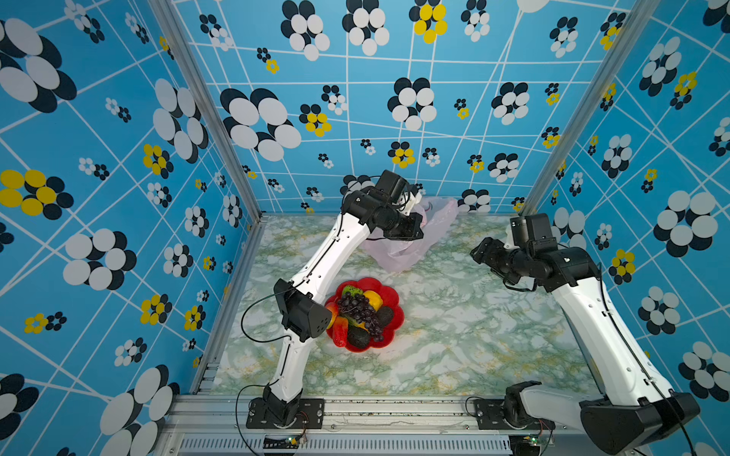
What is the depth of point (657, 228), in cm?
68.5
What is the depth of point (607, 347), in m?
0.412
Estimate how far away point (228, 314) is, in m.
0.966
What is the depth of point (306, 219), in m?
1.210
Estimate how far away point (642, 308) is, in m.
0.726
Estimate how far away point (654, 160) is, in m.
0.695
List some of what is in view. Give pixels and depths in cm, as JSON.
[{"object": "red flower-shaped plate", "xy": [388, 295], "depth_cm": 93.3}, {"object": "dark purple grape bunch", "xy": [357, 305], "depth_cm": 84.8}, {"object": "yellow lemon", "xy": [375, 300], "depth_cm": 89.8}, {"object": "green fruit", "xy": [353, 290], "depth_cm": 91.5}, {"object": "red orange pepper fruit", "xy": [340, 324], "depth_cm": 84.2}]
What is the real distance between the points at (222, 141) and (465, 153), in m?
0.869
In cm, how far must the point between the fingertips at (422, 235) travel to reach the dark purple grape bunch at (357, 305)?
29.0
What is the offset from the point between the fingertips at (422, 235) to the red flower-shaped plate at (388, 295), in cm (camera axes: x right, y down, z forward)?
-8.6, 19.7, 15.3
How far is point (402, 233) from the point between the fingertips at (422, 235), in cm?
10.2
